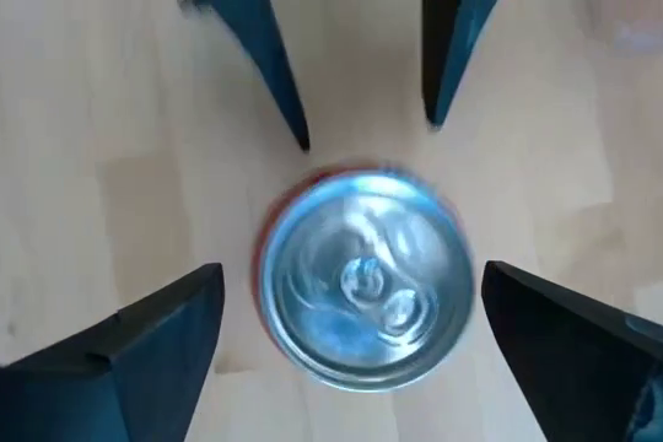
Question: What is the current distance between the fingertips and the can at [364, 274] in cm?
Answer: 0.9 cm

